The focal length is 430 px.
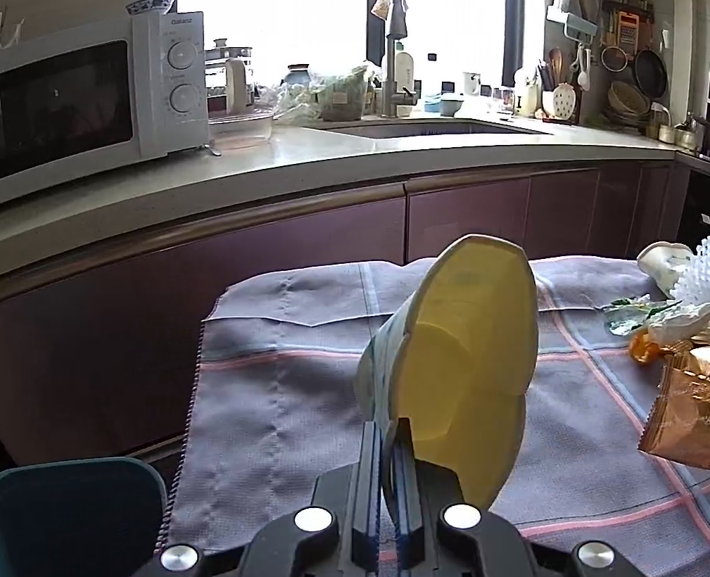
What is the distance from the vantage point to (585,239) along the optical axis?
1098 mm

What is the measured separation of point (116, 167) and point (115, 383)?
334 mm

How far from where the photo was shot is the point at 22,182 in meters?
0.52

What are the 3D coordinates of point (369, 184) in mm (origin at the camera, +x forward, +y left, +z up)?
(654, -22, 161)

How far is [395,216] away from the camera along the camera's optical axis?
2.285ft

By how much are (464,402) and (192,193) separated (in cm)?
45.8

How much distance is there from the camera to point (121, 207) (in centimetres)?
45.8

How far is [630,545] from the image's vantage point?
159 mm

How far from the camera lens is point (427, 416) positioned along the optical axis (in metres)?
0.15

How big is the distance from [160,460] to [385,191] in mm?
566

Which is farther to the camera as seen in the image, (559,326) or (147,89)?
(147,89)

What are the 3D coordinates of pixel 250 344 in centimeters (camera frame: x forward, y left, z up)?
(30.7, 7.6, -4.0)

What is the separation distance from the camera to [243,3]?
3.360 feet

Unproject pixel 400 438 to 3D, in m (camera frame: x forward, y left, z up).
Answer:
(0.108, -0.012, -0.039)

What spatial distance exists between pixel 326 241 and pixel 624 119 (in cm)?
192.9

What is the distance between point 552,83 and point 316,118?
1093 millimetres

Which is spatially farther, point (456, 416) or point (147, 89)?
point (147, 89)

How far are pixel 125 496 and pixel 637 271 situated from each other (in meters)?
0.57

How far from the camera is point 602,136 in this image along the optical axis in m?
1.28

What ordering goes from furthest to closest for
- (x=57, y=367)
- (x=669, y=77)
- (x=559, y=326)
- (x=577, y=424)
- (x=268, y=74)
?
1. (x=669, y=77)
2. (x=268, y=74)
3. (x=57, y=367)
4. (x=559, y=326)
5. (x=577, y=424)

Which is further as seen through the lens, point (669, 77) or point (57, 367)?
point (669, 77)

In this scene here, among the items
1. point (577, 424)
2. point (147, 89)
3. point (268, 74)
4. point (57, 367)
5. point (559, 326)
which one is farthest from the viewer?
point (268, 74)

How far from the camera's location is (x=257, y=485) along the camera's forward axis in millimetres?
209
